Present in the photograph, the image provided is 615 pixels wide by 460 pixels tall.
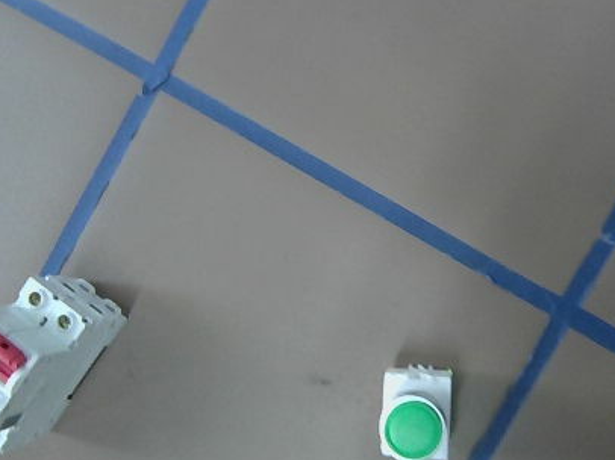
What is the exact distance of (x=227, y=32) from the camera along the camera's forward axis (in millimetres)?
369

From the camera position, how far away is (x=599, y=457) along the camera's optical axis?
0.320 metres

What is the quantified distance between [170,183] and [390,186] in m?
0.114

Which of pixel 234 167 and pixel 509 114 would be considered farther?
pixel 234 167

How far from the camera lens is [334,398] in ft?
1.142

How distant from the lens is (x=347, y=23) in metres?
0.356

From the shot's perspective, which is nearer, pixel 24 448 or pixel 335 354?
pixel 335 354

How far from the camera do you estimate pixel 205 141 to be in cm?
36.9

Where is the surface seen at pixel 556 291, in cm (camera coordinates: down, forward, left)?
(3.0, 32.8, -12.0)

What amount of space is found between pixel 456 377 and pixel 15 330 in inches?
7.97

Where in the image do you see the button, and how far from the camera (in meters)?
(418,421), 0.306 meters

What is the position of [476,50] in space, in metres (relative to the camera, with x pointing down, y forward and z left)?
(-0.089, 0.342, -0.083)

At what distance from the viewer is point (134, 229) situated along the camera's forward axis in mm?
374

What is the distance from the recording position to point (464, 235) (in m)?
0.339

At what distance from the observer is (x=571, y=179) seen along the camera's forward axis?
0.330 metres

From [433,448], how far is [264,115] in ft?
0.601

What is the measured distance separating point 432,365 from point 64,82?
243mm
